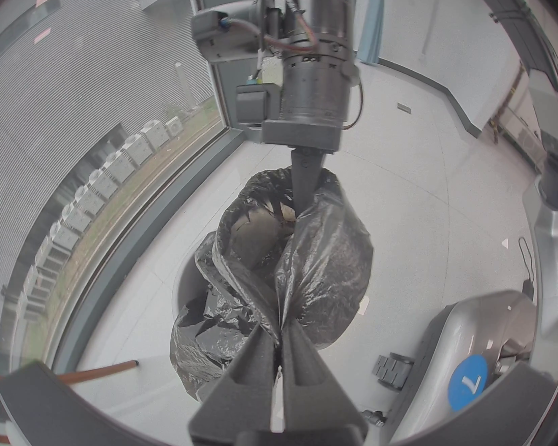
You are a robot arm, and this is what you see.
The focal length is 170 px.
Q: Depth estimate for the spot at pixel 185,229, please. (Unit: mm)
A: In this image, the depth of the spot at pixel 185,229 is roughly 540mm.
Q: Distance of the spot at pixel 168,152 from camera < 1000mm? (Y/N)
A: Y
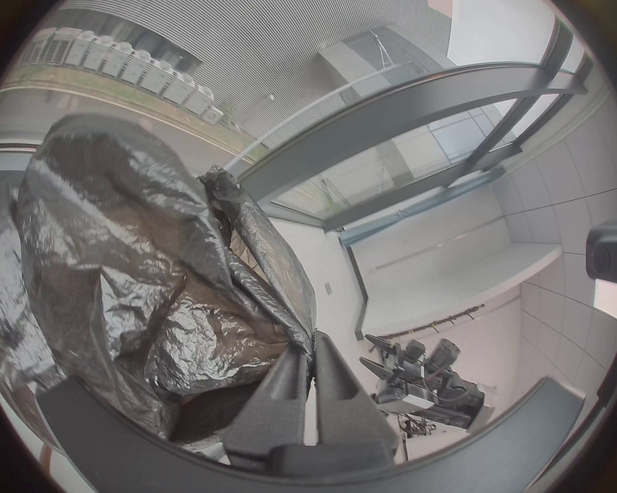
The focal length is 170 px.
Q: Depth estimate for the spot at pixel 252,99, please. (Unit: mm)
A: In this image, the depth of the spot at pixel 252,99 is roughly 402mm.
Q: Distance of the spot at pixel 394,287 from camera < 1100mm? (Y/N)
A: N
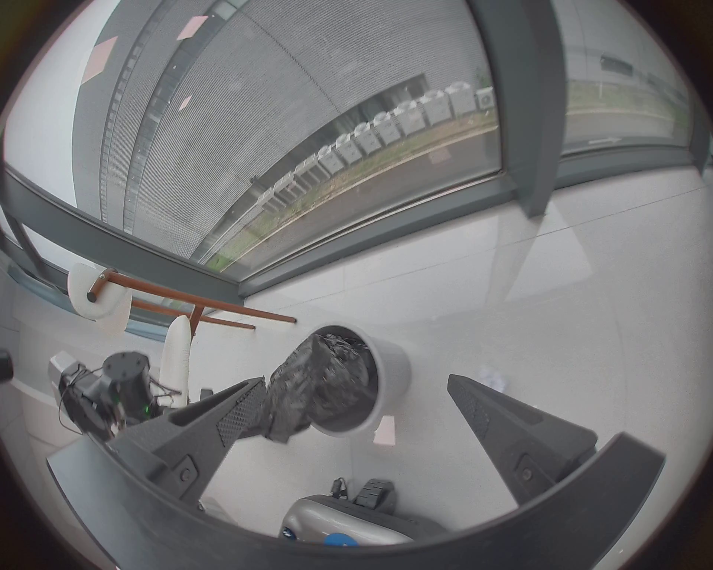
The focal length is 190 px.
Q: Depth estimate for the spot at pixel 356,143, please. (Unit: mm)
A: In this image, the depth of the spot at pixel 356,143 is roughly 438mm.
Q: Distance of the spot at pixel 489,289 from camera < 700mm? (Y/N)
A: Y
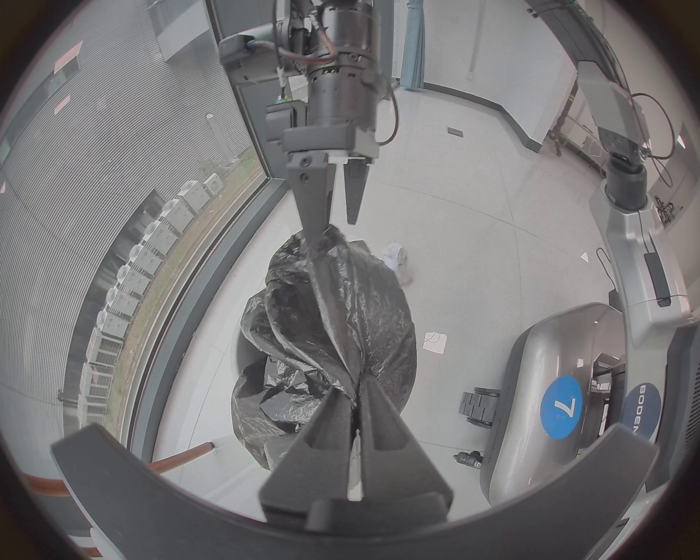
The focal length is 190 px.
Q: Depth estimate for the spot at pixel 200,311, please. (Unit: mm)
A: In this image, the depth of the spot at pixel 200,311 is roughly 496mm.
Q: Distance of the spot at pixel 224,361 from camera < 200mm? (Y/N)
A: N
